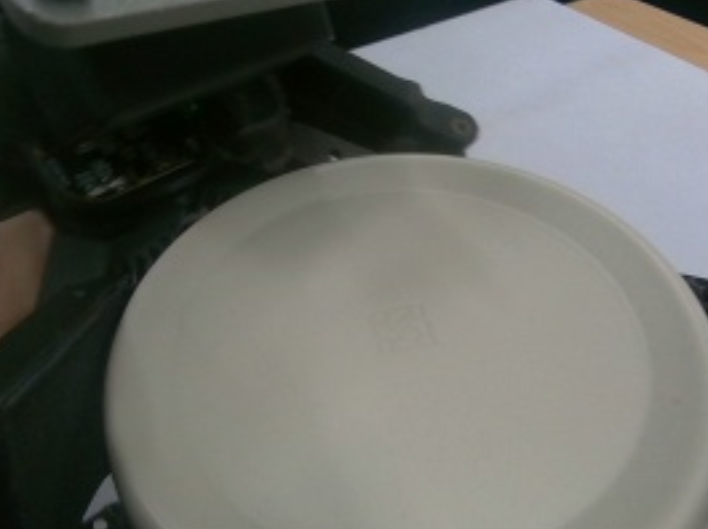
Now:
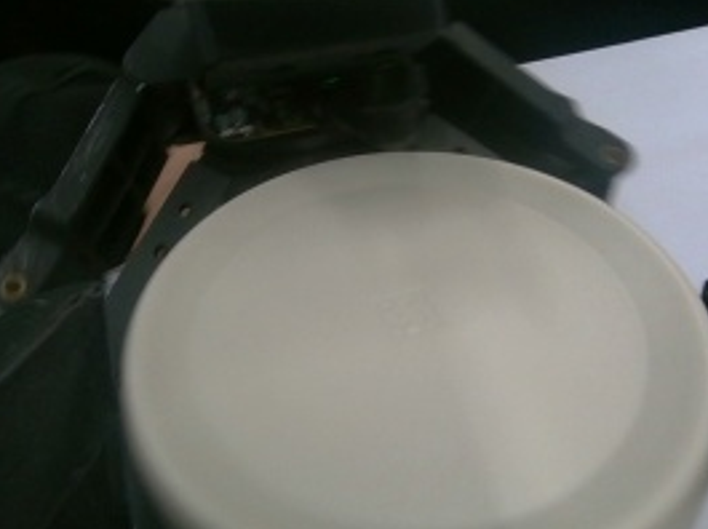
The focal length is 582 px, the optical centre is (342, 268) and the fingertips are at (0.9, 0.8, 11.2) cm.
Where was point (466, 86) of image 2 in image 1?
[316, 88]
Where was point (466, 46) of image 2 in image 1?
[321, 50]
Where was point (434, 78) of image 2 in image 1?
[287, 86]
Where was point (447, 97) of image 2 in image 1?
[298, 102]
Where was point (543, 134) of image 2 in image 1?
[396, 120]
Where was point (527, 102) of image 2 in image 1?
[381, 93]
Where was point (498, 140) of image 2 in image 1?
[358, 134]
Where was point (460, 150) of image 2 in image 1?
[339, 153]
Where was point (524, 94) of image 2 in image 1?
[377, 86]
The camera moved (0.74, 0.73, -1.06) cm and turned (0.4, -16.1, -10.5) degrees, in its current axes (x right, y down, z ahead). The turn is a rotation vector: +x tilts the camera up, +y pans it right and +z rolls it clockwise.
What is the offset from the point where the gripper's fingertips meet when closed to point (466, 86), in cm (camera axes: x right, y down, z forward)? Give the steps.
Same point in image 1: (316, 88)
Lens distortion: small
Corrected for the turn = (316, 88) rotated by (-0.4, 16.1, 10.5) degrees = (516, 100)
Parallax in x = 516 - 466 = 50 px
Pixels from centre = 516 - 342 = 174 px
Depth = (focal length * move right - pixels from centre * move ahead) / parallax = (582 * 0.74 - 174 * (-1.06)) / 50 = (430.68 - (-184.44)) / 50 = 615.12 / 50 = 12.3 cm
Right of the camera = (x - centre x) * depth / focal length = (466 - 342) * 12.3 / 582 = 2.6 cm
Down from the camera = (y - centre y) * depth / focal length = (86 - 268) * 12.3 / 582 = -3.8 cm
From the fingertips = (right, down, depth) - fingertips = (2.6, -3.8, 12.3) - (0.9, 0.8, 11.2) = (1.7, -4.6, 1.1) cm
Would the fingertips close on that exact spot? no
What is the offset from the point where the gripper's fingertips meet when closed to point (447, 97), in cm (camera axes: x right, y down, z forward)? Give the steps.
Same point in image 1: (298, 102)
Lens distortion: small
Corrected for the turn = (298, 102) rotated by (-0.4, 16.1, 10.5) degrees = (494, 112)
Parallax in x = 494 - 447 = 47 px
Pixels from centre = 494 - 342 = 152 px
Depth = (focal length * move right - pixels from centre * move ahead) / parallax = (582 * 0.74 - 152 * (-1.06)) / 47 = (430.68 - (-161.12)) / 47 = 591.8 / 47 = 12.6 cm
Right of the camera = (x - centre x) * depth / focal length = (447 - 342) * 12.6 / 582 = 2.3 cm
Down from the camera = (y - centre y) * depth / focal length = (97 - 268) * 12.6 / 582 = -3.7 cm
From the fingertips = (right, down, depth) - fingertips = (2.3, -3.7, 12.6) - (0.9, 0.8, 11.2) = (1.4, -4.5, 1.4) cm
Would the fingertips close on that exact spot? no
